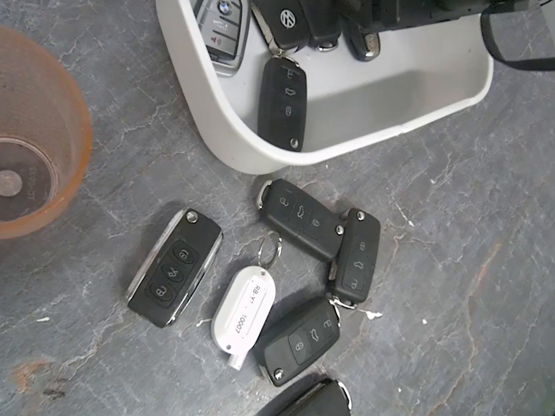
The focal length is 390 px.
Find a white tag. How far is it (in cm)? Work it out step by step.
Location: (248, 297)
Opposite edges: (223, 350), (264, 269)
Size in the image = sqrt((264 - 223)**2 + (350 - 269)**2) = 91 px
True size ~ 5.4 cm
Depth = focal length * true size / size in the image = 390 * 5.4 / 91 = 23.1 cm
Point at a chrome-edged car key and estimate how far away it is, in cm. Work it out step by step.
Location: (183, 252)
Opposite edges: (145, 317), (205, 215)
Size in the image = sqrt((205 - 145)**2 + (317 - 215)**2) = 118 px
True size ~ 6.5 cm
Depth = focal length * true size / size in the image = 390 * 6.5 / 118 = 21.5 cm
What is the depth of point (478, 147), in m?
0.386
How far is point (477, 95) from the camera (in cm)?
29.3
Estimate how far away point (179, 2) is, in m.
0.193
